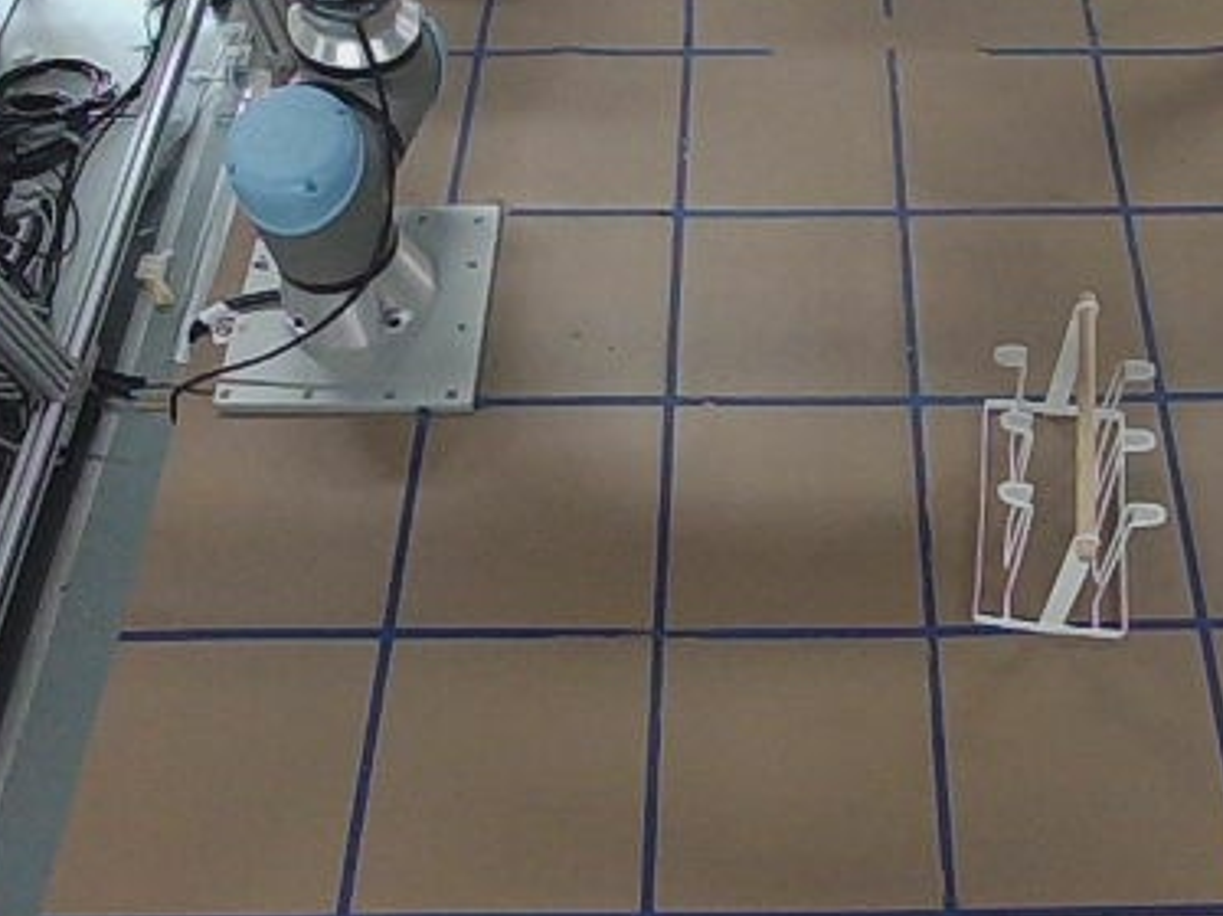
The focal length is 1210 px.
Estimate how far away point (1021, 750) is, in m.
1.008
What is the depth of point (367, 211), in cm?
107.4
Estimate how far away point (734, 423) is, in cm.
117.0
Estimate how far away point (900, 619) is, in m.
1.066
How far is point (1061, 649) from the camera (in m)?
1.052
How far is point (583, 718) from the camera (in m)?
1.026
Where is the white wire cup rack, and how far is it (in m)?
(1048, 528), 1.105 m
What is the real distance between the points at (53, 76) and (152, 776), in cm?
186.9
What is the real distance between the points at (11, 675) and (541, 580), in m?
1.279
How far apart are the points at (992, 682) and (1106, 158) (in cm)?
63.2
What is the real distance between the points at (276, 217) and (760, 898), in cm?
69.8
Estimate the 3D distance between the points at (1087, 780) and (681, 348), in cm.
56.1
